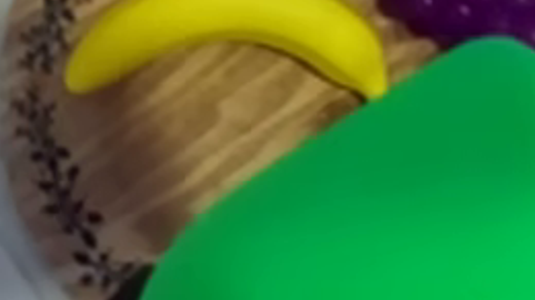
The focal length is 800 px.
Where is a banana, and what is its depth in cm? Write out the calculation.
Location: (266, 9)
Edge pixels: (88, 31), (376, 35)
Span in the image = sqrt((376 - 88)**2 + (35 - 31)**2) = 288 px
True span ~ 14.0 cm
Distance from the camera = focal length * true span / span in the image = 800 * 14.0 / 288 = 38.9 cm
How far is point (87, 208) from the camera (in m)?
0.38
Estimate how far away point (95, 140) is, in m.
0.38
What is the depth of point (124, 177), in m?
0.39
